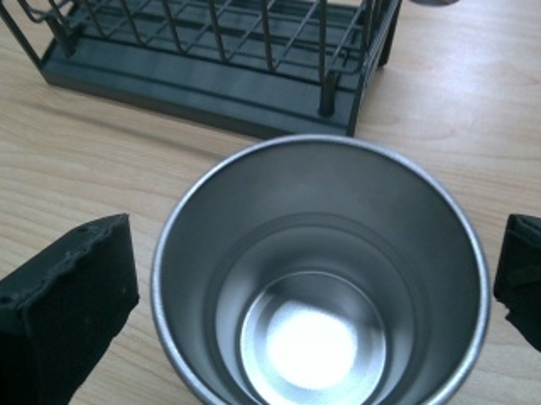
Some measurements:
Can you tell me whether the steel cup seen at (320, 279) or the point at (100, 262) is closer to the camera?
The point at (100, 262).

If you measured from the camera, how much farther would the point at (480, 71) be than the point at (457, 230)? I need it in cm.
15.3 cm.

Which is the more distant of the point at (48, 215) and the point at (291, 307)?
The point at (48, 215).

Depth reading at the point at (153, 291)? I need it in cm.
8.7 cm.

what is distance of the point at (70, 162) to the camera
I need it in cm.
23.0 cm.

